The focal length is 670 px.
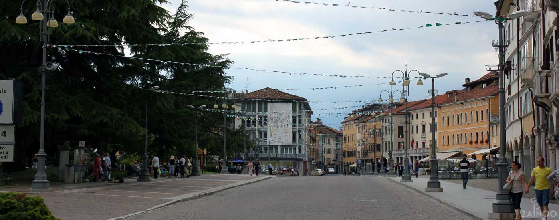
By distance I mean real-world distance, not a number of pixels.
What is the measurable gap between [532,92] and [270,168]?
3992cm

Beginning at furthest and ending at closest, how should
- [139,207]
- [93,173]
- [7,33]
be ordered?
[93,173]
[7,33]
[139,207]

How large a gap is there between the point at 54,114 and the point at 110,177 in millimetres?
7753

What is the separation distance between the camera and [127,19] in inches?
1280

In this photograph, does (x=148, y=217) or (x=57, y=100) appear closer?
(x=148, y=217)

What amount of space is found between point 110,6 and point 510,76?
32.0 meters

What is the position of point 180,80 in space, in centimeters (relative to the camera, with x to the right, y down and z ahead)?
(-626, -185, 4259)

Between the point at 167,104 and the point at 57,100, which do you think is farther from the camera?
the point at 167,104

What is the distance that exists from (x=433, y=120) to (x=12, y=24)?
21635 millimetres

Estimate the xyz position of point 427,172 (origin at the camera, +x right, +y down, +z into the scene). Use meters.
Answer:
(16.40, 6.89, 74.38)

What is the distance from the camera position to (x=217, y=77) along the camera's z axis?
151ft

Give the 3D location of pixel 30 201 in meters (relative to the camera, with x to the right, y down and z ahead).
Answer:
(-4.49, 1.65, 12.13)

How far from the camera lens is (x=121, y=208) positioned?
19.5 meters

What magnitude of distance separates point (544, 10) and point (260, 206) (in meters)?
19.2

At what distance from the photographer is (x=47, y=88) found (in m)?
27.1

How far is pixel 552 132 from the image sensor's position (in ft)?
105

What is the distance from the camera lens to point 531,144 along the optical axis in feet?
133

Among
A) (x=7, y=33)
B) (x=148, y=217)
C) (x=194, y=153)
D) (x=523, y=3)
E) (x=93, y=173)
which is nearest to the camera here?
(x=148, y=217)

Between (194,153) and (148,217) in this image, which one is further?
(194,153)

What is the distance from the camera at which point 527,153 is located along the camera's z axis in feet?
143

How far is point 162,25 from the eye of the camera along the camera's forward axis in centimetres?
3541

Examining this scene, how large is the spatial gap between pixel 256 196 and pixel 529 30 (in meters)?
21.7

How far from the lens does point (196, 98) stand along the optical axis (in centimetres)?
4616
